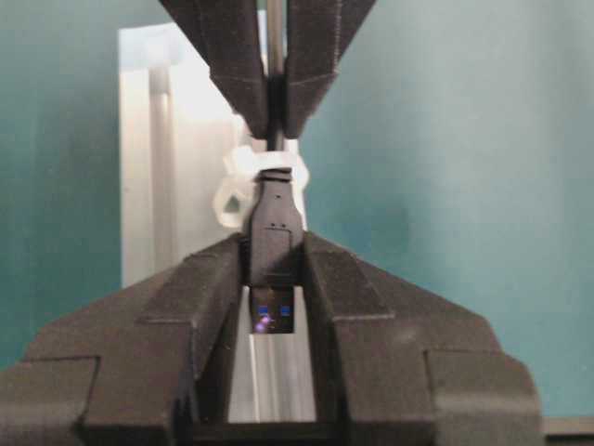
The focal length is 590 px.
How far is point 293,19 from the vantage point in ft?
0.37

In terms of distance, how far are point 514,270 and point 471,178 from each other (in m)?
0.04

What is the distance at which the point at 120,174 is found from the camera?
229 mm

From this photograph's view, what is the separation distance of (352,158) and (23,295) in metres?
0.13

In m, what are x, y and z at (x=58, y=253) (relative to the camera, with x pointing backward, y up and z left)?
(-0.222, -0.013, 0.086)

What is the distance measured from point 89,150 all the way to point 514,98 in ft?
0.55

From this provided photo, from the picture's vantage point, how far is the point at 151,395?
68mm

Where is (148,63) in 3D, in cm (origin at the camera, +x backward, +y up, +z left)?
(-23.5, 6.2, 5.5)

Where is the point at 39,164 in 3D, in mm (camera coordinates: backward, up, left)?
(-235, 22, 99)

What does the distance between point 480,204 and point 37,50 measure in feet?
0.63

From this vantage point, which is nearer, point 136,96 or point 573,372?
point 573,372

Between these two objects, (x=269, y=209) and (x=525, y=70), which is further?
(x=525, y=70)

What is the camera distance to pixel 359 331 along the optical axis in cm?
7.9

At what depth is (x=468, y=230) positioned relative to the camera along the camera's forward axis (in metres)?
0.21

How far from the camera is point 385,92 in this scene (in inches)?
9.09

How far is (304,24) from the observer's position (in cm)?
11.3

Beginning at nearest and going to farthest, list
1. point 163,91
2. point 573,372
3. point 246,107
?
point 246,107
point 573,372
point 163,91

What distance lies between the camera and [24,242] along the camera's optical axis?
0.23 metres

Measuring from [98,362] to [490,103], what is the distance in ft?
0.63

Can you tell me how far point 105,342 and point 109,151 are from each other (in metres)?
0.17

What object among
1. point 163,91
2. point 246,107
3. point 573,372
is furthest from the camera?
point 163,91

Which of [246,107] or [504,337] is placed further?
[504,337]

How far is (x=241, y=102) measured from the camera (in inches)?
5.27
